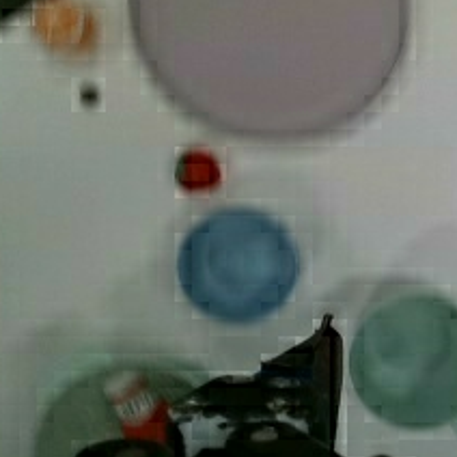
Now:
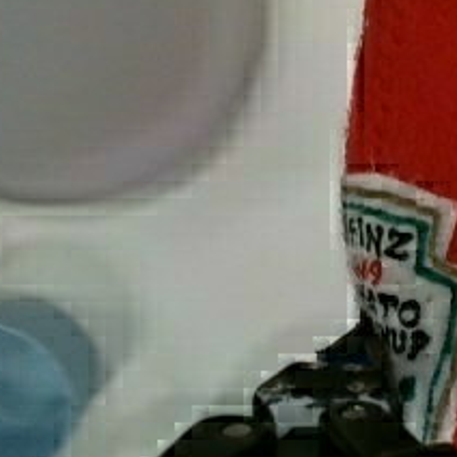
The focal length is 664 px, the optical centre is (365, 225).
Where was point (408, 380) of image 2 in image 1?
moved
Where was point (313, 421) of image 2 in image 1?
on the gripper
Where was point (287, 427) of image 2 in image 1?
on the gripper
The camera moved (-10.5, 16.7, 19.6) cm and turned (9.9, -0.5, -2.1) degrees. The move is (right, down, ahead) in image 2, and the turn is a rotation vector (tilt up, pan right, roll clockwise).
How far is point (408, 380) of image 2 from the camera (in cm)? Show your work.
Same point in image 1: it moved, so can't triangulate
Estimated depth ≈ 13.9 cm
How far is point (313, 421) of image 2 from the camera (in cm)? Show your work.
Same point in image 1: it moves with the camera, so can't triangulate
Estimated depth ≈ 11.3 cm
